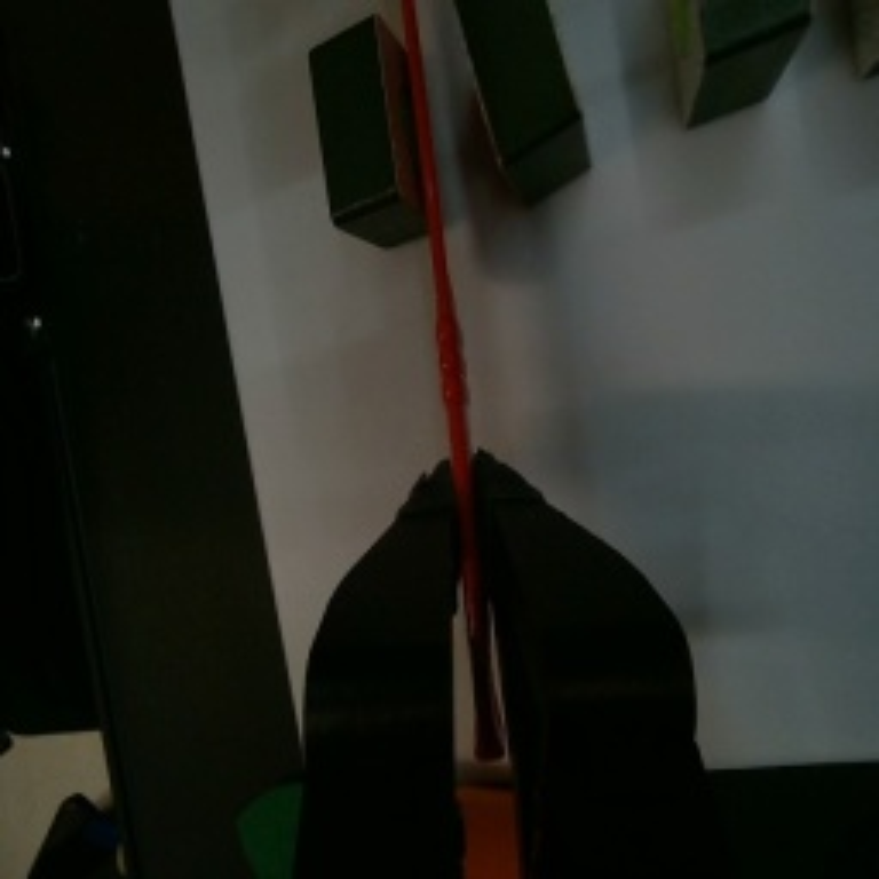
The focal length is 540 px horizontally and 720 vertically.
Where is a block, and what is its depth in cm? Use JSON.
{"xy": [533, 118], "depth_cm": 12.6}
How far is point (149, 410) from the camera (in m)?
0.213
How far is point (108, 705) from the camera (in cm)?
23.8
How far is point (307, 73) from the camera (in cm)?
17.9
